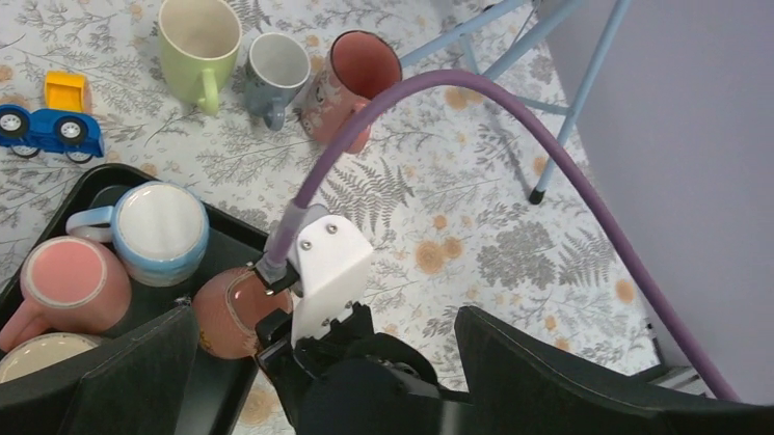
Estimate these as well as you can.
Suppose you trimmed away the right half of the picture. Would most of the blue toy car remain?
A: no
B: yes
B
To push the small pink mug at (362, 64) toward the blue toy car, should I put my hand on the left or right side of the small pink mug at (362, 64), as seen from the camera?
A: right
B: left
A
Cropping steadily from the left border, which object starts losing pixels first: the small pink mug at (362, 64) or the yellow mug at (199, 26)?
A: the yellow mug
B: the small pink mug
A
